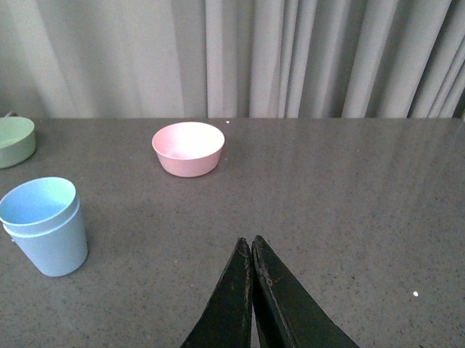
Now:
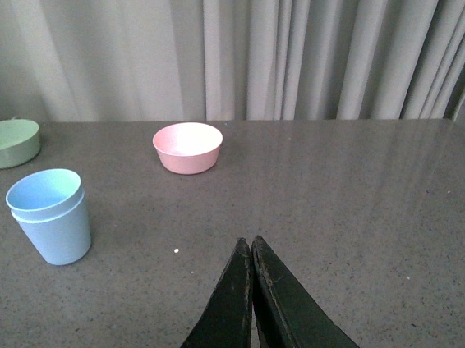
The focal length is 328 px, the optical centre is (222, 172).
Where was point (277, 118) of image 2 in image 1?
[280, 116]
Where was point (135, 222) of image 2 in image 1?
[134, 230]
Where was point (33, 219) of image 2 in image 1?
[25, 233]
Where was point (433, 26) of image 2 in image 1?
[446, 22]
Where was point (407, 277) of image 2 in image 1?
[415, 294]
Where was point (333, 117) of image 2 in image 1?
[339, 116]
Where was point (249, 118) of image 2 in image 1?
[252, 115]
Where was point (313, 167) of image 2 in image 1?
[317, 170]
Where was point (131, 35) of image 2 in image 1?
[130, 30]
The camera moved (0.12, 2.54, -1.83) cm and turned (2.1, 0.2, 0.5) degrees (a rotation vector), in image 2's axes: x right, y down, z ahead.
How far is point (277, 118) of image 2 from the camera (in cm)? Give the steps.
In image 1: (280, 116)
Lens distortion: small
With the camera's turn undone = (280, 116) rotated by (-2.1, -0.2, -0.5) degrees = (278, 128)
Shift in y = 128 − 118 = 10 px
Pixels from centre = 128 − 172 = -44 px
Depth = (focal length × move down − pixels from centre × move ahead) / shift = (328 × 2.54 − (-44) × (-1.83)) / 10 = (833.12 − 80.52) / 10 = 752.6 / 10 = 75.3 cm
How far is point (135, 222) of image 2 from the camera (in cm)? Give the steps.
In image 1: (134, 230)
Lens distortion: small
With the camera's turn undone = (134, 230) rotated by (-2.1, -0.2, -0.5) degrees = (133, 243)
Shift in y = 243 − 222 = 21 px
Pixels from centre = 243 − 172 = 71 px
Depth = (focal length × move down − pixels from centre × move ahead) / shift = (328 × 2.54 − 71 × (-1.83)) / 21 = (833.12 − (-129.93)) / 21 = 963.05 / 21 = 45.9 cm
